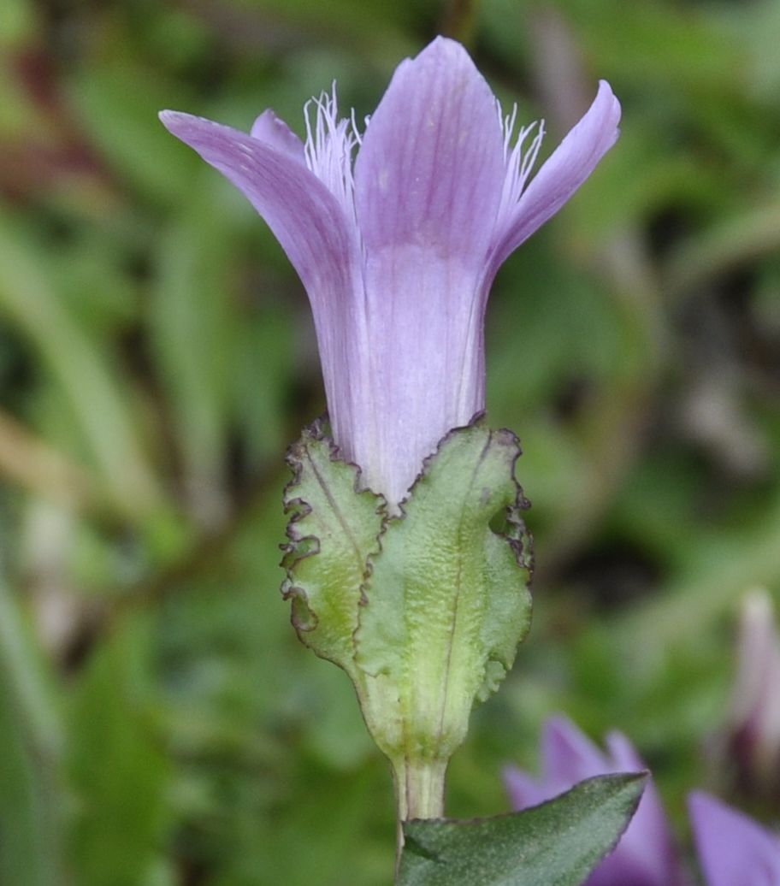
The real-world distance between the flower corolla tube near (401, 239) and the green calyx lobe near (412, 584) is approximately 1.4 cm.
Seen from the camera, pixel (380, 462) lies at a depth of 8.5 cm.
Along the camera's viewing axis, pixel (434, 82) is 8.0 cm out.
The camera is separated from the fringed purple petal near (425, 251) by 8.5 cm.
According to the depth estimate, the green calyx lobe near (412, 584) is 8.2 cm from the camera.
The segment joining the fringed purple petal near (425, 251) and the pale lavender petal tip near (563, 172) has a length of 0.7 cm.
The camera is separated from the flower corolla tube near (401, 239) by 8.4 cm.
